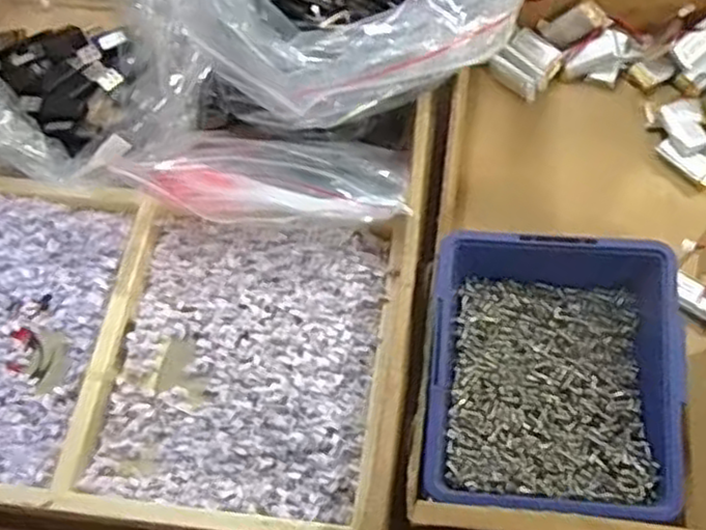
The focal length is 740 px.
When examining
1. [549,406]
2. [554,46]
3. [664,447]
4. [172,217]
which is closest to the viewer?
[664,447]

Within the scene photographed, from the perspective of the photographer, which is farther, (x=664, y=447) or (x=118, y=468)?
(x=118, y=468)

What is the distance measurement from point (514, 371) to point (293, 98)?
189 millimetres

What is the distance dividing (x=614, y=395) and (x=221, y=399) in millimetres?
215

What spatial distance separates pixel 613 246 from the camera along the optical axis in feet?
1.239

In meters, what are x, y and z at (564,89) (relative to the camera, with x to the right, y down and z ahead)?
(0.148, -0.121, 0.514)

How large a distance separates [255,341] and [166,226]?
9.6cm

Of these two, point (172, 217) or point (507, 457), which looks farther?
point (172, 217)

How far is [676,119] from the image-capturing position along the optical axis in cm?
47.0

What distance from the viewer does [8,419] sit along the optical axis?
16.52 inches

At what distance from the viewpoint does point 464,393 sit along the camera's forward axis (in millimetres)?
378

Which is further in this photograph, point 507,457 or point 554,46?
point 554,46

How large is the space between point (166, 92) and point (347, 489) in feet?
0.833

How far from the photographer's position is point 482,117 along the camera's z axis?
507 mm

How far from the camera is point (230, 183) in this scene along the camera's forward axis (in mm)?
436

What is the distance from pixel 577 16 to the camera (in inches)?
19.71

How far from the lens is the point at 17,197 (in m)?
0.481

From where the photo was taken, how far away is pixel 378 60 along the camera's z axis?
40.5cm

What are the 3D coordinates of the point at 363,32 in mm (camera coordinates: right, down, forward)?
(6, -121, 396)

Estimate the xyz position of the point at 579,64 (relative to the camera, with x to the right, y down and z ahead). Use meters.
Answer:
(0.155, -0.136, 0.505)

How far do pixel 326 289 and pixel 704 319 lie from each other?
220mm

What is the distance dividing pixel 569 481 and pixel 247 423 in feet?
0.567

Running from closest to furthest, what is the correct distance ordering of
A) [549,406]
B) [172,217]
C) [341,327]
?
[549,406] < [341,327] < [172,217]
